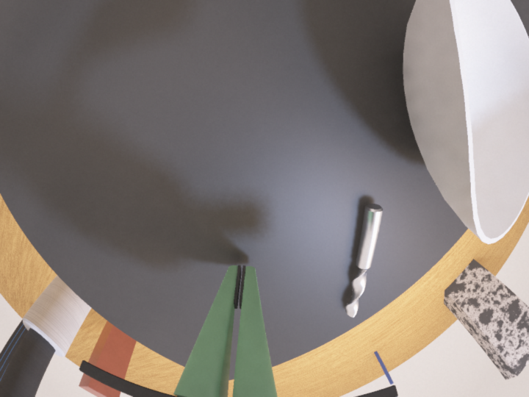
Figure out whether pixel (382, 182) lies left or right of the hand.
right

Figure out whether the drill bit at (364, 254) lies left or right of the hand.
right

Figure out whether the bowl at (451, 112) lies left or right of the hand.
right

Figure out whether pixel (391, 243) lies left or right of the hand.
right

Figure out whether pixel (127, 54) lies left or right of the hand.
left

